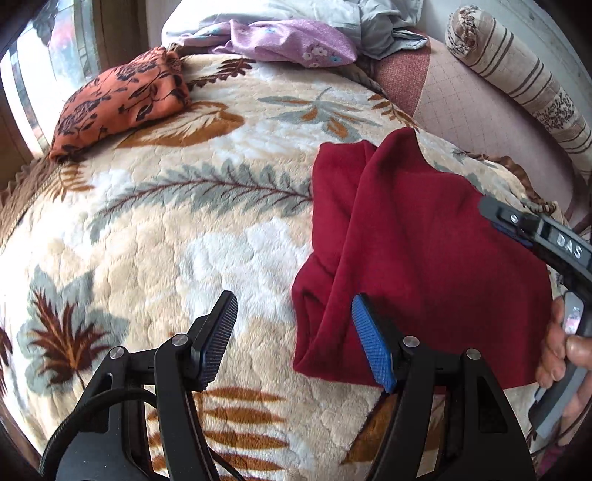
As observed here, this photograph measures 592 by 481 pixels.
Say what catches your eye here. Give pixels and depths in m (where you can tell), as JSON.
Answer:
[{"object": "striped bolster", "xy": [525, 81]}, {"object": "dark red garment", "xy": [418, 244]}, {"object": "folded orange floral cloth", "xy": [122, 100], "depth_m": 0.194}, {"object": "purple floral cloth", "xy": [292, 41]}, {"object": "leaf-patterned blanket", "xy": [192, 229], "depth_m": 0.171}]

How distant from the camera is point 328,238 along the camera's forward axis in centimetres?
15.9

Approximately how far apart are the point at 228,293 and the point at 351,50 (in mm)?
420

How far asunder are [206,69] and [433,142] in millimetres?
437

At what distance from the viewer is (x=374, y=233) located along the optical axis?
14.5 cm

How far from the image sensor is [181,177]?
19.6 centimetres

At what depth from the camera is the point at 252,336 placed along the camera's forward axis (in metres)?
0.138

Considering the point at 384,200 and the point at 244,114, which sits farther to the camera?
the point at 244,114

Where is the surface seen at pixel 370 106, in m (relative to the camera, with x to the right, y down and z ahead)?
(0.134, -0.237, 0.329)

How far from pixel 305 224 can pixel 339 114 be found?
207 millimetres

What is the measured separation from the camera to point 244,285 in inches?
6.13

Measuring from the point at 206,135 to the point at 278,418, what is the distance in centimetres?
27.5

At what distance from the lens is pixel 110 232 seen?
0.511ft

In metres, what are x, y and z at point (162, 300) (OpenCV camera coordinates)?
(-0.091, 0.041, 0.138)

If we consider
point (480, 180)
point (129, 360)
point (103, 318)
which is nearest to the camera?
point (129, 360)

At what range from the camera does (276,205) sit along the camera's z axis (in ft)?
0.637

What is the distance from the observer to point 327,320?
12.9 cm

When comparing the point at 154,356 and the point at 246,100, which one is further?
the point at 246,100
